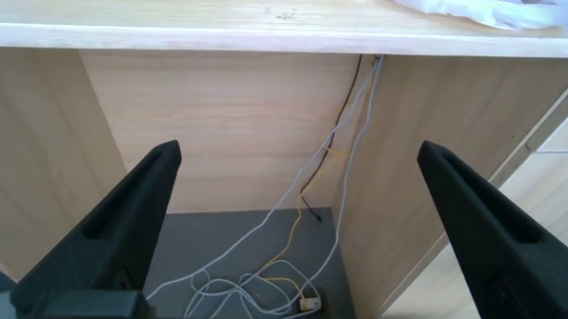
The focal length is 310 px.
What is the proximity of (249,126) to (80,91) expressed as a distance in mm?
421

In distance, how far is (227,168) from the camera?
1023 millimetres

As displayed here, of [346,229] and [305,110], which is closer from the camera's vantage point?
[305,110]

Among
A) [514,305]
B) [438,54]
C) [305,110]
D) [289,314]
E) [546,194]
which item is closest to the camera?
[514,305]

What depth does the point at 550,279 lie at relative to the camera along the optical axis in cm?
7.2

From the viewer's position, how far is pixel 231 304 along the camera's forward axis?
98.5cm

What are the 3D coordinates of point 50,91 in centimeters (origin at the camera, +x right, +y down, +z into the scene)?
(-45.6, -13.2, 59.3)

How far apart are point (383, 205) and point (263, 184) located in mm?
443

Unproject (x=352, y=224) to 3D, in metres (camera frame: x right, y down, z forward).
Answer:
(0.220, 0.214, 1.013)

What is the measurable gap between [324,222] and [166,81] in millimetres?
748

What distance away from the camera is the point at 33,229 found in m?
0.54

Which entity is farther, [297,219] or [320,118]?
[297,219]

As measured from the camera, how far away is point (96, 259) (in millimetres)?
73

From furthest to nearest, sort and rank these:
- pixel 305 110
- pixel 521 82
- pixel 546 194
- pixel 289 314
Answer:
pixel 289 314, pixel 305 110, pixel 546 194, pixel 521 82

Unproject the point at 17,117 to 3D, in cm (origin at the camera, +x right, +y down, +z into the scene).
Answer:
(-44.7, -7.1, 50.9)

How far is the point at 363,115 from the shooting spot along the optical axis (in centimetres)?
89.7

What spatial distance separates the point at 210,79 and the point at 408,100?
47.1 cm

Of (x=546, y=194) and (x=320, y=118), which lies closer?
(x=546, y=194)

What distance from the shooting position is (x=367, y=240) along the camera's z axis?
90.3 cm

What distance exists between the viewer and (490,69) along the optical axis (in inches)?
18.40

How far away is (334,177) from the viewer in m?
1.10

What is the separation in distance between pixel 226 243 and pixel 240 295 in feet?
0.62

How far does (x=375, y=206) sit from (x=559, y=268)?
80.1cm
